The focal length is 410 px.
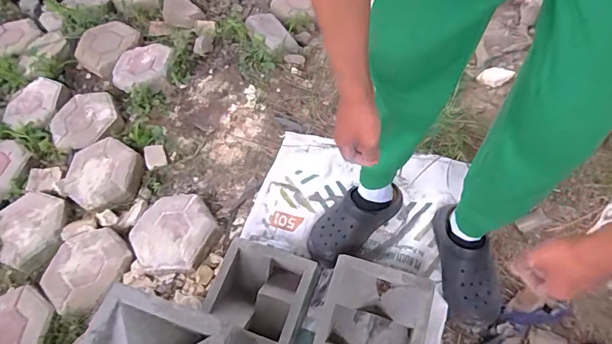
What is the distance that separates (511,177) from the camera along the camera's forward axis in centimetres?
60.1

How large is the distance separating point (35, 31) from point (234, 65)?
78.1cm

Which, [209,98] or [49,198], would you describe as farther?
[209,98]

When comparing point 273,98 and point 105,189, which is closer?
point 105,189

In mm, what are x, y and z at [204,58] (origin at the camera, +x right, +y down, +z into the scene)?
(-328, -366, 1319)

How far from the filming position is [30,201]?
108.0 cm

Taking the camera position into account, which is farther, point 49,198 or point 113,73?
point 113,73

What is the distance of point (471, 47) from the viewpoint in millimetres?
646

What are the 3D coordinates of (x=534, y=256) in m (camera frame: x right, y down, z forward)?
(0.267, 0.099, 0.480)

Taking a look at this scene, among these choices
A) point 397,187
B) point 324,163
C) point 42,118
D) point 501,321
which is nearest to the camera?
point 501,321

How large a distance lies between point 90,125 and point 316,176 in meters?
0.663

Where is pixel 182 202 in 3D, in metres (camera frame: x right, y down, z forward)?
(-0.308, 0.077, 1.028)

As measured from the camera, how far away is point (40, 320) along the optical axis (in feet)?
2.935

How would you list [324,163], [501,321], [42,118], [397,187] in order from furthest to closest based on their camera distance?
[42,118] > [324,163] > [397,187] > [501,321]

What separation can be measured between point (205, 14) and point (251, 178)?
2.420 feet

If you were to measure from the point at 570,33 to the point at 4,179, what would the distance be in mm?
1304

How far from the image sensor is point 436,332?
83.8 cm

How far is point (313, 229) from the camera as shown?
98.1 centimetres

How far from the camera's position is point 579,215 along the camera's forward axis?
94.5cm

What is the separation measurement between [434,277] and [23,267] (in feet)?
3.166

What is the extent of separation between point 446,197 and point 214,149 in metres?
0.639

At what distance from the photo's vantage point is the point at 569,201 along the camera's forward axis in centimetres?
97.0

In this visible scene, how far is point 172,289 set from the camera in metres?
0.954
